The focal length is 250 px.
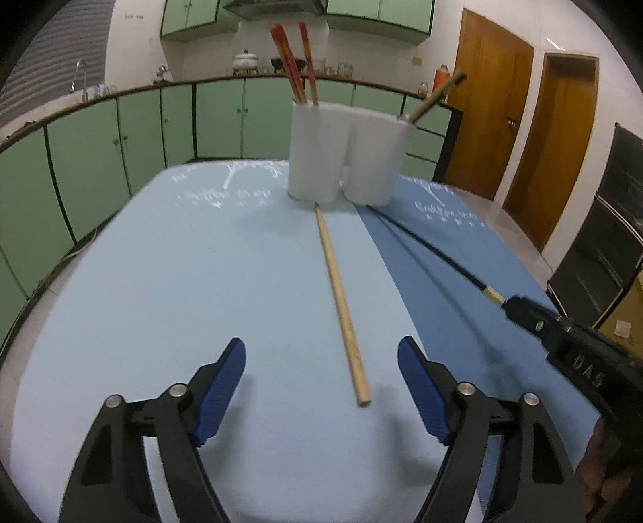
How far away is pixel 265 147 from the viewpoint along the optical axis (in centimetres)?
175.3

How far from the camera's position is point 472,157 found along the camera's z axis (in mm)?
1980

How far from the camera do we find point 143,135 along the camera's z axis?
3.580ft

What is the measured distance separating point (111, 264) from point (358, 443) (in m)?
0.256

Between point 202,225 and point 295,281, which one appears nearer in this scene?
point 295,281

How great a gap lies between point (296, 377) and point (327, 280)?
0.087 metres

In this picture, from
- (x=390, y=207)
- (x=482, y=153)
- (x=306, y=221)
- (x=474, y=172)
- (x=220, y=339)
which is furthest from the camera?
(x=474, y=172)

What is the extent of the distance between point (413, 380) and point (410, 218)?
0.261 metres

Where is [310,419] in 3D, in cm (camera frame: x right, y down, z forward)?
(-0.6, 7.9, 11.7)

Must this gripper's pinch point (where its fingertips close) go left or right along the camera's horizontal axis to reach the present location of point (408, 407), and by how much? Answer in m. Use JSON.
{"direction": "right", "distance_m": 0.053}

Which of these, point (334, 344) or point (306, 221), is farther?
point (306, 221)

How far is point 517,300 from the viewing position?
130 mm

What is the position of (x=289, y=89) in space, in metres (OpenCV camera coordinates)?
(-0.237, -1.337, 1.421)

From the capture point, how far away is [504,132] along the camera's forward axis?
1693 mm

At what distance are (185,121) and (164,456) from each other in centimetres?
221.7

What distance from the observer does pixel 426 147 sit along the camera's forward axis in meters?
1.571

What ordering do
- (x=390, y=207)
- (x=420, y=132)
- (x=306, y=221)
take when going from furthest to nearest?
(x=420, y=132), (x=390, y=207), (x=306, y=221)

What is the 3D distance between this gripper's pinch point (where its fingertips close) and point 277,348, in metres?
0.035

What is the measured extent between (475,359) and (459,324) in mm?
35

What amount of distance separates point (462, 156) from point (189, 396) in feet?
8.963

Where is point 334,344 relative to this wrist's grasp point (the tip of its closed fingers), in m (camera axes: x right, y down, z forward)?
(0.008, 0.011, 0.025)

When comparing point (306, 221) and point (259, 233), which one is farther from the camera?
point (306, 221)

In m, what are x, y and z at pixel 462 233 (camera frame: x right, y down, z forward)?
(0.200, -0.057, 0.307)

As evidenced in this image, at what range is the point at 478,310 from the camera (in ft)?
0.639

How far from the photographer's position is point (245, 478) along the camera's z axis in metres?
0.086

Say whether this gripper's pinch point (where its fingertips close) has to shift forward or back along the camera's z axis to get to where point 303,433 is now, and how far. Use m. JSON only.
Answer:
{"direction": "back", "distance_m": 0.021}

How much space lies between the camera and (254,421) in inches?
4.38
